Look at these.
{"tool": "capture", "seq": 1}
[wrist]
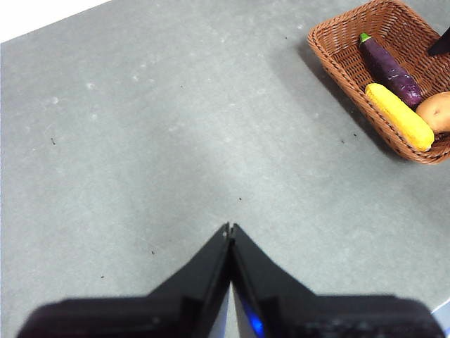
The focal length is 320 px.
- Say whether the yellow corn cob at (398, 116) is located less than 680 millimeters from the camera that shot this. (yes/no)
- Yes
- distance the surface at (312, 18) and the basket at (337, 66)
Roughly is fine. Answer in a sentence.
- The straight-line distance between the surface at (312, 18) and the basket at (337, 66) is 196 millimeters.
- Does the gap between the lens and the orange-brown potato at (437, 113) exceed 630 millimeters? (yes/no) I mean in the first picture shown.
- No
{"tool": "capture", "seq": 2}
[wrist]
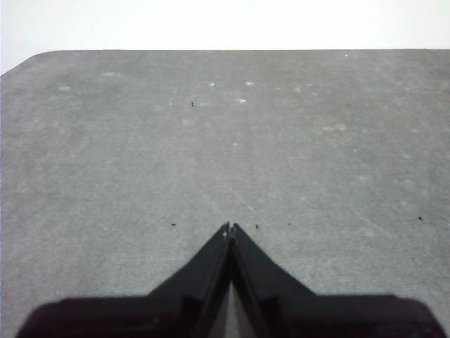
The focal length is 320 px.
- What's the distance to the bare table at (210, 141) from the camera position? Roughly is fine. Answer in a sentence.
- In camera coordinates, the bare table at (210, 141) has a depth of 396 millimeters.
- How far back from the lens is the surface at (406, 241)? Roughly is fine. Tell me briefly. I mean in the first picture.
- The depth at the surface at (406, 241) is 446 millimeters.
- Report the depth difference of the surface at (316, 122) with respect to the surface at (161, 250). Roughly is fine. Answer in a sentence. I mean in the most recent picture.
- Relative to the surface at (161, 250), the surface at (316, 122) is further back by 180 millimeters.
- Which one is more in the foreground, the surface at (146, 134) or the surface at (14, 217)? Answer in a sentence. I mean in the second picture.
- Between the surface at (14, 217) and the surface at (146, 134), the nearer to the camera turns out to be the surface at (14, 217).
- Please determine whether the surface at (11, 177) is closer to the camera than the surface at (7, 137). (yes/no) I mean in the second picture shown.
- Yes
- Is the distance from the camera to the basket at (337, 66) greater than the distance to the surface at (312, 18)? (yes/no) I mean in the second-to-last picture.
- No
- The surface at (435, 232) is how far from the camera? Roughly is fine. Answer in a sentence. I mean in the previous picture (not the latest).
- The camera is separated from the surface at (435, 232) by 450 millimeters.
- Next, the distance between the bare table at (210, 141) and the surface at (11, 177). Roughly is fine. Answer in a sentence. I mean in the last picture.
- The distance of the bare table at (210, 141) from the surface at (11, 177) is about 218 millimeters.
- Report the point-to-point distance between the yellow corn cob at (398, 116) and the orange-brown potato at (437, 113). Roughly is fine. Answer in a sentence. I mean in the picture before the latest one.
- Measured in 3D, the distance from the yellow corn cob at (398, 116) to the orange-brown potato at (437, 113) is 52 millimeters.
